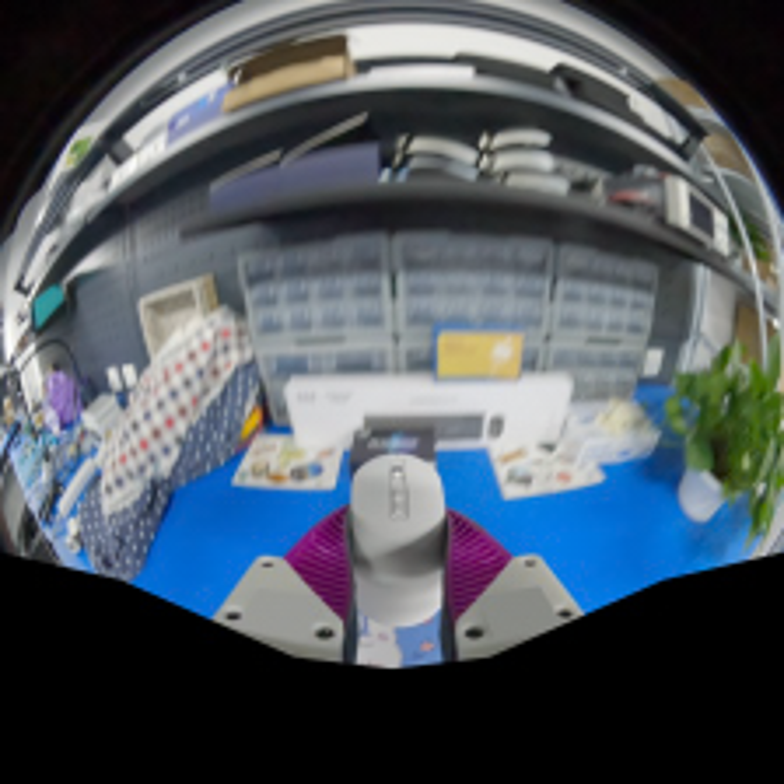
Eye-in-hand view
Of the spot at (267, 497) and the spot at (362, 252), the spot at (267, 497) is lower.
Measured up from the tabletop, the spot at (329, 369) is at 0.141 meters.
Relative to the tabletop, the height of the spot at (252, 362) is 0.157 meters.
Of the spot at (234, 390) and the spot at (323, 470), the spot at (234, 390) is higher.
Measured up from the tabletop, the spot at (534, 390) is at 0.124 meters.
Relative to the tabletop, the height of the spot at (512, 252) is 0.353 meters.
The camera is 0.386 meters above the tabletop.
